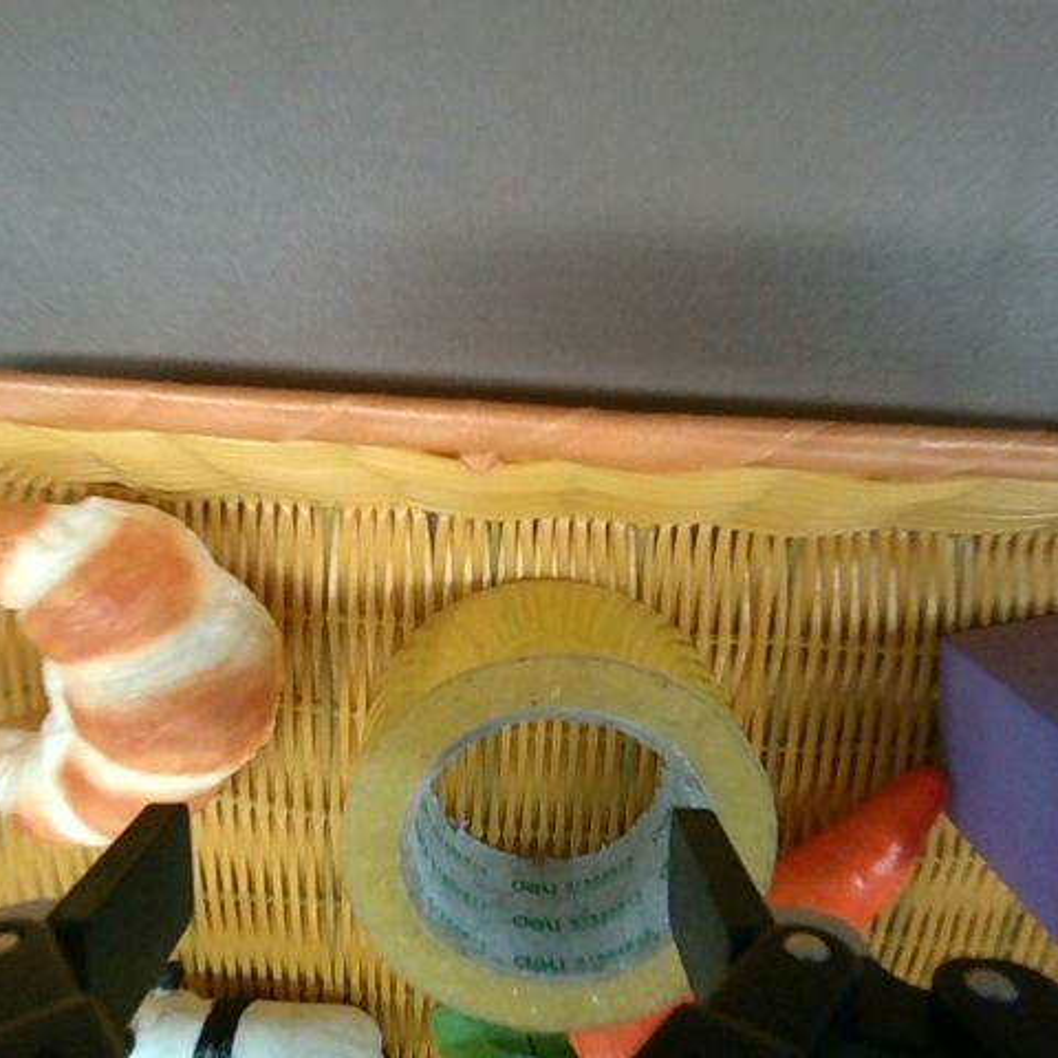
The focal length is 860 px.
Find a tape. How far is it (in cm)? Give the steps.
Position in the image: (543, 946)
Edge pixels: (362, 751), (770, 870)
Size in pixels = sqrt((770 - 362)^2 + (870 - 751)^2) = 425 px
Physical size: about 10.8 cm
Depth = focal length * physical size / size in pixels = 860 * 10.8 / 425 = 21.9 cm
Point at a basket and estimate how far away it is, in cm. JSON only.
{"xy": [812, 549], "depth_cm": 24.1}
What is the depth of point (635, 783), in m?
0.267
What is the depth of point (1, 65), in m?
0.213
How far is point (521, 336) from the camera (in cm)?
23.0
